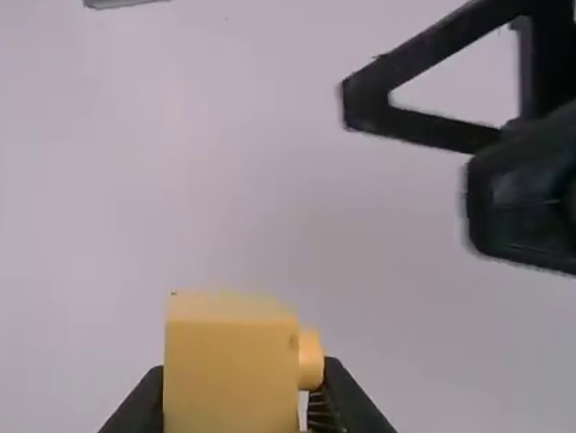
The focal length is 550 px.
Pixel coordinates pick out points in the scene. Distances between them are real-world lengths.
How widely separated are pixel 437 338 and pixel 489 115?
18.7 cm

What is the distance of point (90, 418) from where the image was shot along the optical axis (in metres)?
0.251

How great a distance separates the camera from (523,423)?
31.0 cm

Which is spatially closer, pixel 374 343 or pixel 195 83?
pixel 374 343

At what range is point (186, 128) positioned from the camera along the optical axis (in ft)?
1.122

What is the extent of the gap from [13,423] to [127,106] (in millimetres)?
192

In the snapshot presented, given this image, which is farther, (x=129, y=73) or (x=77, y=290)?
(x=129, y=73)

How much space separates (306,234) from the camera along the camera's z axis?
0.329 meters

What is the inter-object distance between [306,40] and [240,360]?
36.8cm

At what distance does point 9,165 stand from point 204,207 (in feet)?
0.372

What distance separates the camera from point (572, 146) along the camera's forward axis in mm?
79

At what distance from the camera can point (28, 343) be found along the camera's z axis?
25.7 cm

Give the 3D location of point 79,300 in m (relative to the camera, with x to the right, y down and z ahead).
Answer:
(-0.107, 0.043, 0.274)

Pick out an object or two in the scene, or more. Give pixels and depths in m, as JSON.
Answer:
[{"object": "yellow block", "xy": [231, 414], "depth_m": 0.075}]

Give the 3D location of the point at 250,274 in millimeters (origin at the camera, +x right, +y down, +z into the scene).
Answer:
(-21, 32, 307)

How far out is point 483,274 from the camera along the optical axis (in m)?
0.350

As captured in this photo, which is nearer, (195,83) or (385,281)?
(385,281)

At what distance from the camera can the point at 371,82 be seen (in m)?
0.158
